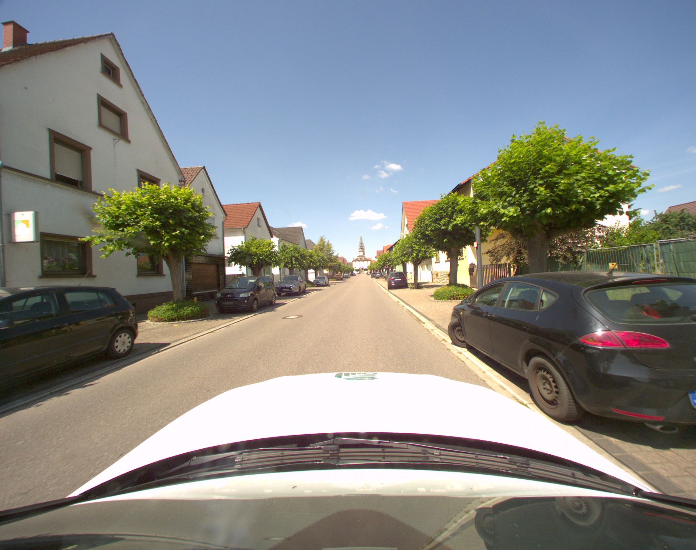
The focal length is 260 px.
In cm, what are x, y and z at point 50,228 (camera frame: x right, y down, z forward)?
(-1001, -155, 899)

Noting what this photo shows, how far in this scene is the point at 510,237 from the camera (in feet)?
23.0

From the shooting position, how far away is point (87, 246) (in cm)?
1019

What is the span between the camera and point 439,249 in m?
13.6

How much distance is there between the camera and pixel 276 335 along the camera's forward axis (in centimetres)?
678

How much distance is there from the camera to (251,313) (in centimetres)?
1175

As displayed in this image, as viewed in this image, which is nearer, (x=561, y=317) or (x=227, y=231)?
(x=561, y=317)

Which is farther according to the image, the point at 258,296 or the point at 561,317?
the point at 258,296

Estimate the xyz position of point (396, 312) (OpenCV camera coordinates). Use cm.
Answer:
(187, 143, 998)

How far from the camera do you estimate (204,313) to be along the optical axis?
10388 mm

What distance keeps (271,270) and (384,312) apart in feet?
72.9

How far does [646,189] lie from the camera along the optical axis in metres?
4.99

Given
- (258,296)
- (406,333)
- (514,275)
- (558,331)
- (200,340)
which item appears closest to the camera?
(558,331)

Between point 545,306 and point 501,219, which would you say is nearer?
point 545,306

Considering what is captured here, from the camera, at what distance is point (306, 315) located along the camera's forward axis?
9864 mm

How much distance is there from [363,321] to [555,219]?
5895 millimetres

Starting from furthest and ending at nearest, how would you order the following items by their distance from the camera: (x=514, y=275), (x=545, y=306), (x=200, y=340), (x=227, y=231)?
(x=227, y=231)
(x=200, y=340)
(x=514, y=275)
(x=545, y=306)

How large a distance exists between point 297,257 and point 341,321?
690 inches

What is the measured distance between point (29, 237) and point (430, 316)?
12546 mm

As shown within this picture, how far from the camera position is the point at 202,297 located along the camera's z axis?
1717 centimetres

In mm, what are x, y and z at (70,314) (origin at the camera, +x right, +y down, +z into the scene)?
(-4782, 677, 4592)

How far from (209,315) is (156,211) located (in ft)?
14.1

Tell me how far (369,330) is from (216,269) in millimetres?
15989
